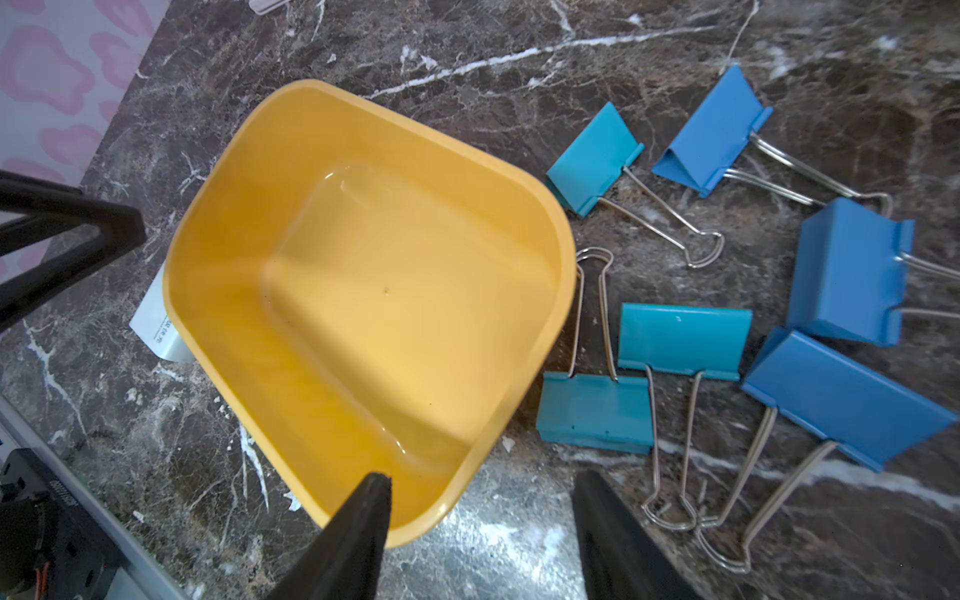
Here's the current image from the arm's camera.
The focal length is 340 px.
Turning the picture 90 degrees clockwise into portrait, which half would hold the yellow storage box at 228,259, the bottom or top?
top
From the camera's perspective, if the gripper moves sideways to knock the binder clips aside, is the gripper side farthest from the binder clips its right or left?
left
